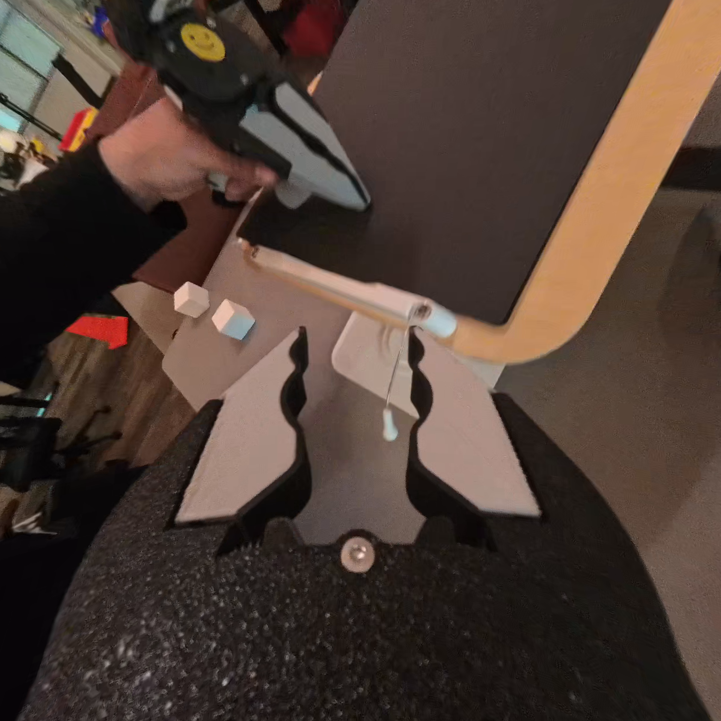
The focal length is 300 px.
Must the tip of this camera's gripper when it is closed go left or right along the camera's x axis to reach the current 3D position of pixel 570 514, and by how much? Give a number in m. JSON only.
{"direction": "right", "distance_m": 0.043}

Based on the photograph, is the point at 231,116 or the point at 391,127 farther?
the point at 391,127

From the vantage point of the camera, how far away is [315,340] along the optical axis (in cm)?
49.4

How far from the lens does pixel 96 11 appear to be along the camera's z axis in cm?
356.6

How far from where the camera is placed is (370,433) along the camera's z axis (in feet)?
1.318

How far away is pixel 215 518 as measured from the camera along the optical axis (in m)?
0.061

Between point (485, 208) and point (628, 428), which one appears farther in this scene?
point (628, 428)

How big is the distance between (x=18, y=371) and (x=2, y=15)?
6.550 meters

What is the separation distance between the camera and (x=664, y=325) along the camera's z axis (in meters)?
0.278

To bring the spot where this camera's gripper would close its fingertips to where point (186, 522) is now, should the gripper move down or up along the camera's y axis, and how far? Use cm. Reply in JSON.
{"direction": "down", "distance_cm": 4.6}

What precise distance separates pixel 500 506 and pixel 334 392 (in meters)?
0.391

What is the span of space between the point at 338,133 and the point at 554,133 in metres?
0.190

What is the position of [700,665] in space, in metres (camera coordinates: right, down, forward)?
(0.246, 0.221, 0.219)

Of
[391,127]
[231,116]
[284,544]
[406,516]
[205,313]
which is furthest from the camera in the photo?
[205,313]

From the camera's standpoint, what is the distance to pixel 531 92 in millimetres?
196

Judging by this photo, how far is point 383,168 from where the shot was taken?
0.252 metres

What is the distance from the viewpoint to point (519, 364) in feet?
1.083

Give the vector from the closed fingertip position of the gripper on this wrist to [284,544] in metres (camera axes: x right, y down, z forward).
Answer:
(-0.013, 0.048, -0.097)

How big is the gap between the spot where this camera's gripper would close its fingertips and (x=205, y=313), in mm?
644

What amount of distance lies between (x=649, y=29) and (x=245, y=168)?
0.257m

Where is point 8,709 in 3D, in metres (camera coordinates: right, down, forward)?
(-0.287, 0.284, 0.246)

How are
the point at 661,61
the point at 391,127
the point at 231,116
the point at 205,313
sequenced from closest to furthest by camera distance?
1. the point at 661,61
2. the point at 231,116
3. the point at 391,127
4. the point at 205,313

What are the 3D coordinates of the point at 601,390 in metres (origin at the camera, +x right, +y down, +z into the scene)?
(0.231, 0.029, 0.289)

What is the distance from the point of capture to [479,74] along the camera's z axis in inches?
8.70

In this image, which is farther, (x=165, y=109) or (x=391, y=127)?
(x=391, y=127)

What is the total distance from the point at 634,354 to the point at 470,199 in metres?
0.223

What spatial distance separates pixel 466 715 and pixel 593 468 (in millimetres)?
319
